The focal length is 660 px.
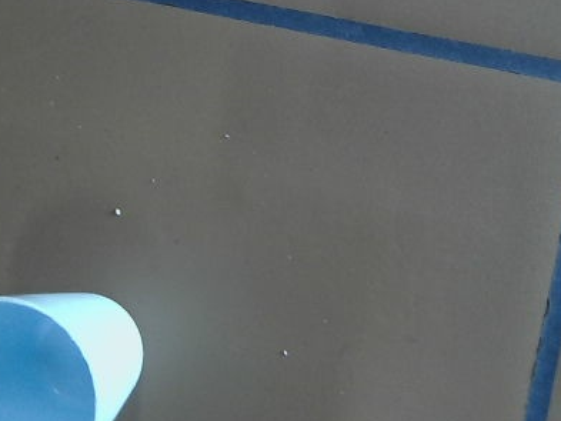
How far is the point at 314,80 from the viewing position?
1.044ft

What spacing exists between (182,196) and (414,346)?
13.4 centimetres

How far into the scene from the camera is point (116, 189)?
12.99 inches

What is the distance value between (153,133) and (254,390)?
13.5cm

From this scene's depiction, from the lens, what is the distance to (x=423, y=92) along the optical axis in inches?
12.30

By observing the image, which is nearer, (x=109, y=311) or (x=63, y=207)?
(x=109, y=311)

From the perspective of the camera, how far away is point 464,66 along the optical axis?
0.310 m

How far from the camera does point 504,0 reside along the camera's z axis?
30.7 centimetres

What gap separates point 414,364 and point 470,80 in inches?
5.43

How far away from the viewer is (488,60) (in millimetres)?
309

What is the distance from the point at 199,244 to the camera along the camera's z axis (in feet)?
1.070

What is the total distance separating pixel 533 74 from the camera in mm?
307

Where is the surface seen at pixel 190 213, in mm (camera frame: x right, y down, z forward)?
(-44, 1, 326)

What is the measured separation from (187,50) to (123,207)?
8.4cm

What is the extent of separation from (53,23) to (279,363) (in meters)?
0.203

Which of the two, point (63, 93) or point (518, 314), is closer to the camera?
point (518, 314)

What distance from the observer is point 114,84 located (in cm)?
32.9

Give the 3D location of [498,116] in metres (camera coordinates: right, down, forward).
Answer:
(0.104, -0.045, 0.309)

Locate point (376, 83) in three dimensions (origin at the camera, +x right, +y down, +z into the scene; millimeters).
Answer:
(46, -61, 315)

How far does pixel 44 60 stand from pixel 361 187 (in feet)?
0.562

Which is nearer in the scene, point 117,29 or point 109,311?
point 109,311
